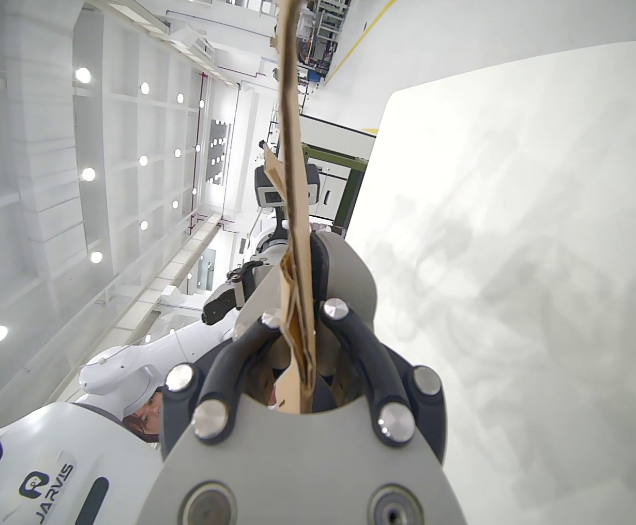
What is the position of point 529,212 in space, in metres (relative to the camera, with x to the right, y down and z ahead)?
(0.186, -0.044, 0.206)

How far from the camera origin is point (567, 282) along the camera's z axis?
0.172 metres

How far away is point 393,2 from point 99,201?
536.5 centimetres

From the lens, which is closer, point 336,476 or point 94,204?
point 336,476

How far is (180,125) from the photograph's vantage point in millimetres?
5637

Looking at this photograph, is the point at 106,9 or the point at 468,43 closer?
the point at 468,43

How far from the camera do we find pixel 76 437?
0.341 meters

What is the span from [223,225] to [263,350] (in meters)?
6.928

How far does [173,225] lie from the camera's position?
6.335 m

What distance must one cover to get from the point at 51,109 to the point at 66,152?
0.662 meters

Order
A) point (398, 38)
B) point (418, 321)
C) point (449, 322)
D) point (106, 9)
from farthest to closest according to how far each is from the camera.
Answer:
point (106, 9)
point (398, 38)
point (418, 321)
point (449, 322)

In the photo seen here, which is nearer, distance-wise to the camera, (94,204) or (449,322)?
(449,322)

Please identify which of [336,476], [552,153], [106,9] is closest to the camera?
[336,476]

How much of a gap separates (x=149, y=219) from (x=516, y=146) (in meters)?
6.779

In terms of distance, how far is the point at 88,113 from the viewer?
3564 millimetres

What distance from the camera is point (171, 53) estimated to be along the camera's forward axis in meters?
4.686

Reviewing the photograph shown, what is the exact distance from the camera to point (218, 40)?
14.043 feet

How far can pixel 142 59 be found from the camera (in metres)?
4.046

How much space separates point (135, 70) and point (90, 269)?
3.750 meters

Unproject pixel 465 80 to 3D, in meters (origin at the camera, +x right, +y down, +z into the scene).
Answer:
(0.192, -0.237, 0.294)

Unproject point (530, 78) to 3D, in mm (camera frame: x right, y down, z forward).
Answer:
(206, -177, 209)

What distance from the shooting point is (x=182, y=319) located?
17.498 feet

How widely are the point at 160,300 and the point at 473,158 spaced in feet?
20.711
